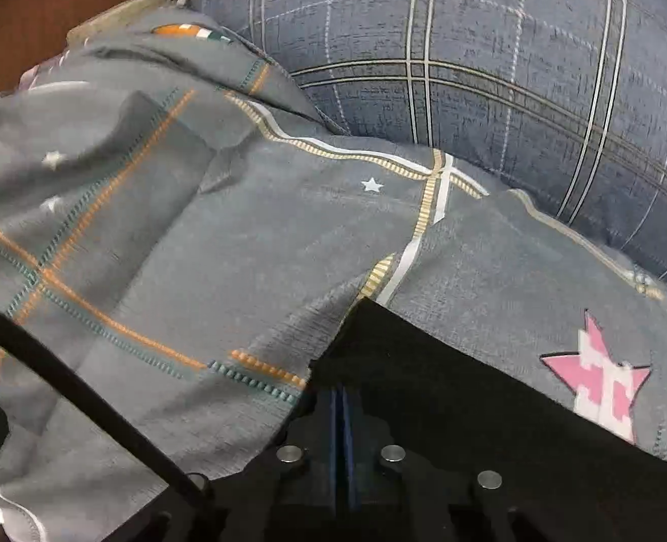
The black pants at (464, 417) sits 11 centimeters from the camera.
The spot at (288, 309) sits 14 centimeters from the camera.
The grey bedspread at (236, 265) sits 17 centimeters from the camera.
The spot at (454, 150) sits 24 centimeters from the camera.
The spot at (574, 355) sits 12 centimeters from the camera.
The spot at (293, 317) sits 14 centimeters from the camera.
